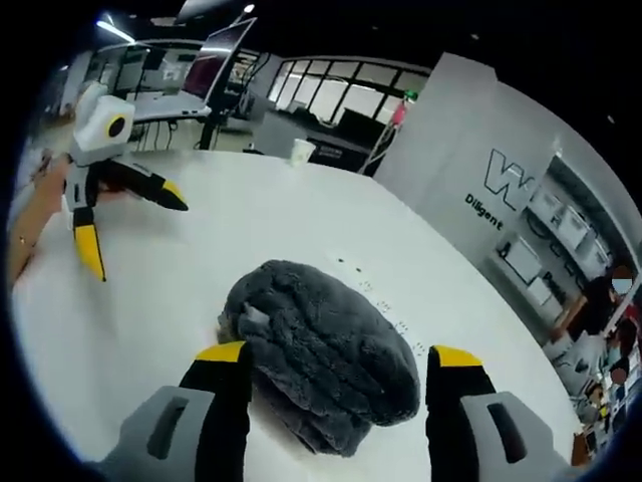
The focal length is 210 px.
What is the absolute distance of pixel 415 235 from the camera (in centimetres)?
62.2

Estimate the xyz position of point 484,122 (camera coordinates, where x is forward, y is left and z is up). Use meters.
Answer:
(1.635, -1.733, 1.474)

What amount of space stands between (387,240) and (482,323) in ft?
1.04

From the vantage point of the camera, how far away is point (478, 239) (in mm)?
1983

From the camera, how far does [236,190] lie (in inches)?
15.16

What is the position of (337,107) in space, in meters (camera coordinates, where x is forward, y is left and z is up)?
(3.717, -0.105, 2.973)

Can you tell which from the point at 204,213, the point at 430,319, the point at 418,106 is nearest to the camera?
the point at 204,213

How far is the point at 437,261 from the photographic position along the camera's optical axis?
54.9 centimetres

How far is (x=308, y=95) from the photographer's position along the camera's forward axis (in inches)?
164.80

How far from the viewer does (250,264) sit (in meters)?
0.26

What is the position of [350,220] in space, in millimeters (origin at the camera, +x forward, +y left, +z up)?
(492, -42, 71)

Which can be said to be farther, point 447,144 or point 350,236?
point 447,144

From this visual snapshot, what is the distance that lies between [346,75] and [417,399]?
5057 mm

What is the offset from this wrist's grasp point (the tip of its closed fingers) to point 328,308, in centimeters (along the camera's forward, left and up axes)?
(0.5, 1.4, 1.8)

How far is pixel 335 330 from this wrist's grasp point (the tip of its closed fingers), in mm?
11

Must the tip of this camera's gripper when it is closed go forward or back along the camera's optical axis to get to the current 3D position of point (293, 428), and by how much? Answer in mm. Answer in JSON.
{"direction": "back", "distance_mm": 25}

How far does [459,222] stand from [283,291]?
8.261ft

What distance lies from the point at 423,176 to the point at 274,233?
2.43 meters

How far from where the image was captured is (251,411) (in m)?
0.13

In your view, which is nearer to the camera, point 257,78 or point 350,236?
point 350,236

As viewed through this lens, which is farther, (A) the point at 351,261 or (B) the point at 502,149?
(B) the point at 502,149

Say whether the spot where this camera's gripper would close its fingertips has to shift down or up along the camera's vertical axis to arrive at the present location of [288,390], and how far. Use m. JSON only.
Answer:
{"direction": "down", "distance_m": 0.027}

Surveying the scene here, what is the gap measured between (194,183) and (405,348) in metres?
0.43

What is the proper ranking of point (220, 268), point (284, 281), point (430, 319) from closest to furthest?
point (284, 281) < point (220, 268) < point (430, 319)

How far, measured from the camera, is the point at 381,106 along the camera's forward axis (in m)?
3.07

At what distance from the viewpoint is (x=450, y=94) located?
1756mm

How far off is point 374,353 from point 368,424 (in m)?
0.05
